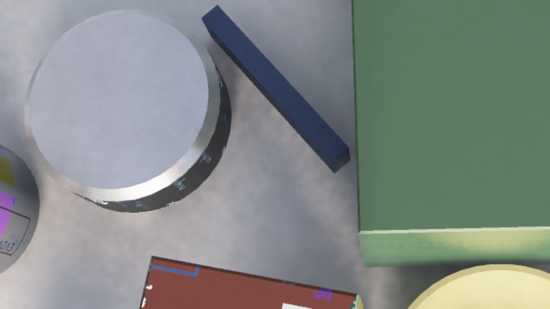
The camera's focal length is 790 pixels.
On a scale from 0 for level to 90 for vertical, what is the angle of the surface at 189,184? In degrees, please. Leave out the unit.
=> 90
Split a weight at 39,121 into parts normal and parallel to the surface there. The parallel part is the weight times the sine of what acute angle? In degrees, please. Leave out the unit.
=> 0
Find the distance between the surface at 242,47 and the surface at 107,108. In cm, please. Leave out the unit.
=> 6.3
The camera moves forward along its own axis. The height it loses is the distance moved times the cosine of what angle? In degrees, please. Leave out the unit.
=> 17
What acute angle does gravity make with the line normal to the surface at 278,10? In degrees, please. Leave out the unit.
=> 0
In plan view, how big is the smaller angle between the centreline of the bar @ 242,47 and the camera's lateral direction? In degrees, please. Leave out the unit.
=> 50
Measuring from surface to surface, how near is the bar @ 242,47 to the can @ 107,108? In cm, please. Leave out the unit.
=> 0.8
